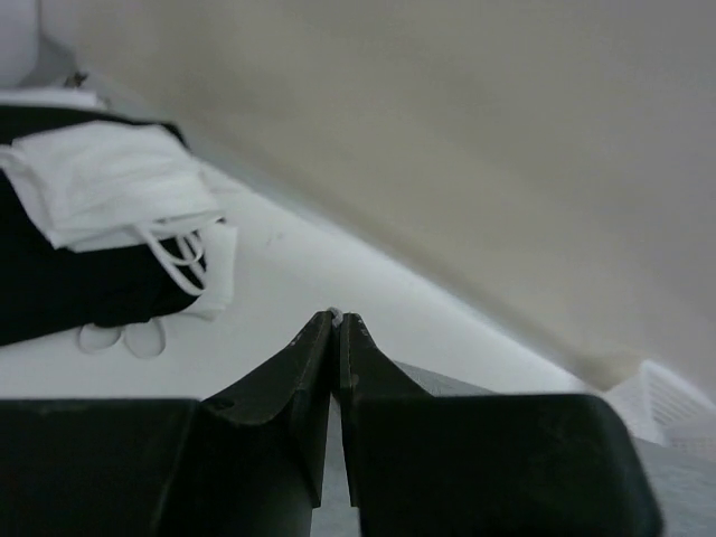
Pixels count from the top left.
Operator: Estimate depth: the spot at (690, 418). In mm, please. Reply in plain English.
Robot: Approximately 798 mm.
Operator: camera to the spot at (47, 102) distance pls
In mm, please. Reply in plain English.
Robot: 452 mm.
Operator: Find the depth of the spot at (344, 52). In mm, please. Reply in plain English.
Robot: The spot at (344, 52) sits about 446 mm away.
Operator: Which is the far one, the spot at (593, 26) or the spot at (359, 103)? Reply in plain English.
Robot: The spot at (359, 103) lies farther out.
